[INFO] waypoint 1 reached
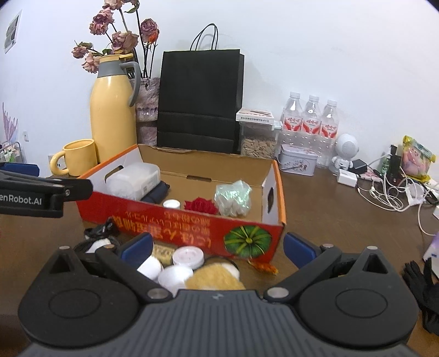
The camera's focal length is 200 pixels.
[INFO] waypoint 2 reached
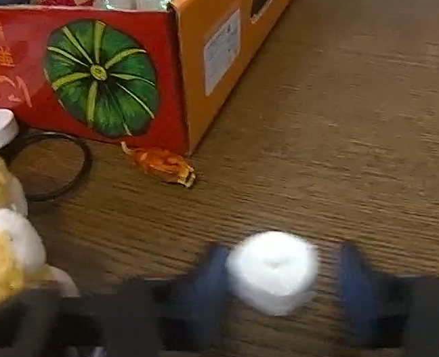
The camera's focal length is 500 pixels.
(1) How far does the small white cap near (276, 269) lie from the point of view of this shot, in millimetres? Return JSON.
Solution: {"value_mm": 144}
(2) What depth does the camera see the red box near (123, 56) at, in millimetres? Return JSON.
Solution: {"value_mm": 197}
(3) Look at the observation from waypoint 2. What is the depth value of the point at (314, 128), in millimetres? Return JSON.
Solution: {"value_mm": 235}
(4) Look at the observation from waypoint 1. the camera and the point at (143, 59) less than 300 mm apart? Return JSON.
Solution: {"value": false}
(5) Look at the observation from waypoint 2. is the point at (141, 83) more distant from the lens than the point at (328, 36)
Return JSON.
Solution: {"value": false}
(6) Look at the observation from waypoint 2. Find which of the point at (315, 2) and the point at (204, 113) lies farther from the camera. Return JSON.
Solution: {"value": "point at (315, 2)"}
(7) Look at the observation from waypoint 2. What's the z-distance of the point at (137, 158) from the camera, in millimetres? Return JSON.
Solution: {"value_mm": 218}
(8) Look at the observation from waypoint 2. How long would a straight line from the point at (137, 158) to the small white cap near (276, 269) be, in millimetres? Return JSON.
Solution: {"value_mm": 96}
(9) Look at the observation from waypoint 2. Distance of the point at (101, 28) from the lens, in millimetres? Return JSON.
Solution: {"value_mm": 191}
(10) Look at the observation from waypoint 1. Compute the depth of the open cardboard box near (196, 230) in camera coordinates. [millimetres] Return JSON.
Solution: {"value_mm": 254}
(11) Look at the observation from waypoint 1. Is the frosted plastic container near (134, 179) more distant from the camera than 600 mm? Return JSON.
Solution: {"value": false}
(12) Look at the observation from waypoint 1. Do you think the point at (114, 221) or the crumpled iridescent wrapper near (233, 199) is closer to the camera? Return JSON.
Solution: {"value": "point at (114, 221)"}
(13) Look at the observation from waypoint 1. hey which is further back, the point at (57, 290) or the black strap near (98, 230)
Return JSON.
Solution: {"value": "black strap near (98, 230)"}
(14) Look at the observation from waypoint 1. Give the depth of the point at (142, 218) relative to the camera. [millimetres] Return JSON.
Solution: {"value_mm": 265}
